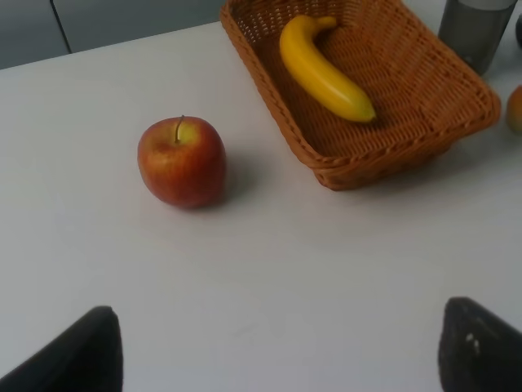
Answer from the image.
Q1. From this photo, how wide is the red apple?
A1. 7.6 cm.

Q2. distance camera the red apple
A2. 42.5 cm.

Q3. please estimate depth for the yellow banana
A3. 52.7 cm.

